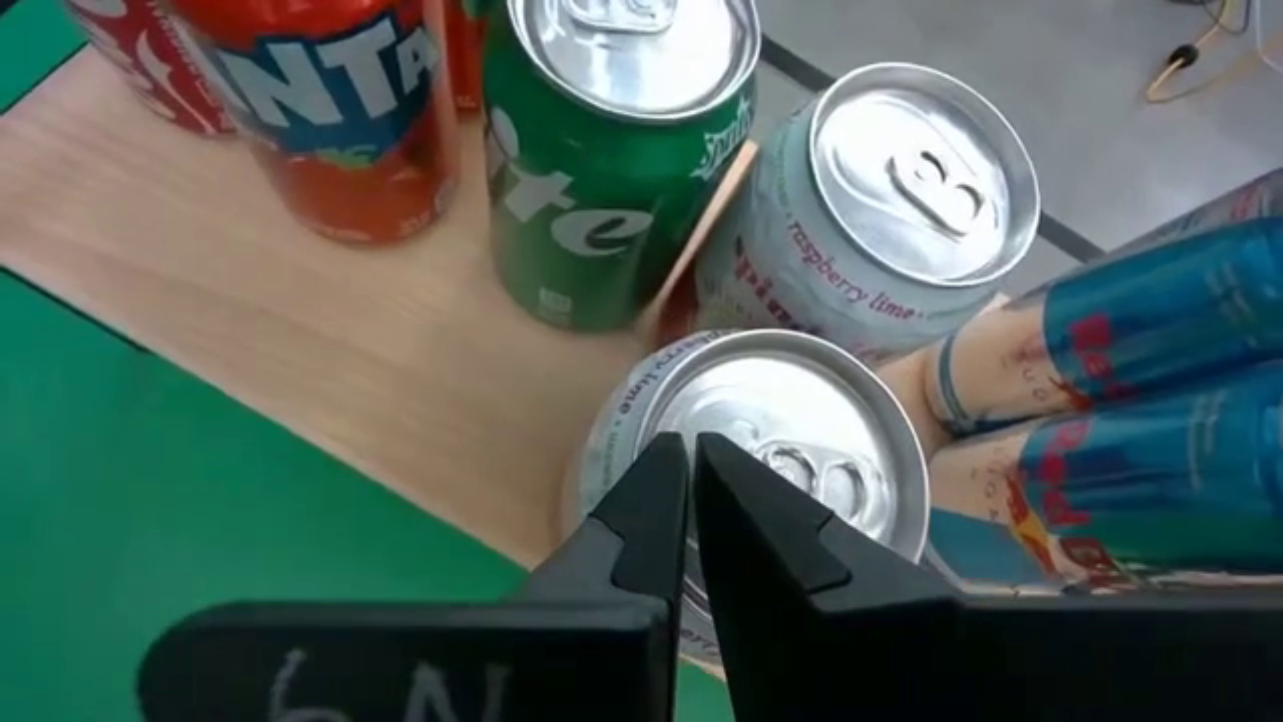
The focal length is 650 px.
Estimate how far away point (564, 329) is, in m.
0.234
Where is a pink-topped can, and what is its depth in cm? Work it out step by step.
Pixel: (871, 237)
Edge pixels: (759, 161), (985, 302)
Span in the image = √((985 - 759)² + (302 - 161)²) = 266 px
Physical span ≈ 5.7 cm
Distance from the camera = focal length × physical span / span in the image = 650 × 5.7 / 266 = 13.9 cm
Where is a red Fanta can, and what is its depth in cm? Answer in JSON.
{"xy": [323, 69], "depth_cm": 14.3}
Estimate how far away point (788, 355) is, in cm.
12.6
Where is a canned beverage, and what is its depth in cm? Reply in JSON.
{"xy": [622, 93], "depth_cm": 12.7}
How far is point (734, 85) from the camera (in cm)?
13.2
